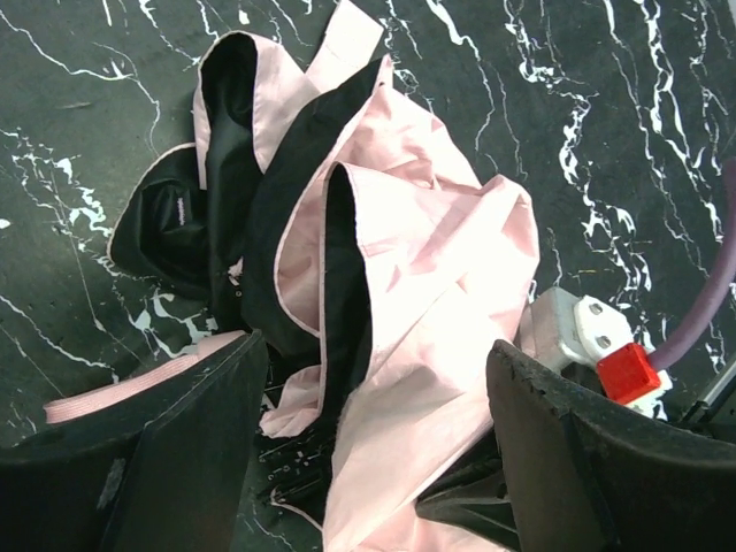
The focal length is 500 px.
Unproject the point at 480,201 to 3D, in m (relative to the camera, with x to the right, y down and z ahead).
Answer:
(0.042, -0.028, 0.185)

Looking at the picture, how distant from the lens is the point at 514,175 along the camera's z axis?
0.345m

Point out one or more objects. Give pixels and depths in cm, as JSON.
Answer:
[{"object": "umbrella", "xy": [419, 265], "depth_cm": 17.5}]

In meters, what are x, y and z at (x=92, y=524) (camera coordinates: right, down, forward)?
(-0.034, 0.031, 0.062)

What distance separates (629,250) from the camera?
397 mm

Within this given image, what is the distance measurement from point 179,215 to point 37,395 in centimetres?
10.9

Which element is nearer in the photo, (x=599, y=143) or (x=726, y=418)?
(x=599, y=143)

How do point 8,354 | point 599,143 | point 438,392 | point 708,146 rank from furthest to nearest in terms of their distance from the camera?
1. point 708,146
2. point 599,143
3. point 8,354
4. point 438,392

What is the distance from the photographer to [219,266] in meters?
0.235

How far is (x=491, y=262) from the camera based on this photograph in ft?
0.658

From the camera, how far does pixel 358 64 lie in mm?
291

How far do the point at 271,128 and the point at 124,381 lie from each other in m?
0.140

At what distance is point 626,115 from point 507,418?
35.7 centimetres

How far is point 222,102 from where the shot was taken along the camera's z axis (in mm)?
229

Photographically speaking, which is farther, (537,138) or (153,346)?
(537,138)

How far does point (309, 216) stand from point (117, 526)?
0.463ft

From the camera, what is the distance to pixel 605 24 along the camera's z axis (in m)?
0.374

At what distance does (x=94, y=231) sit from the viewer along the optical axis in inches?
9.54
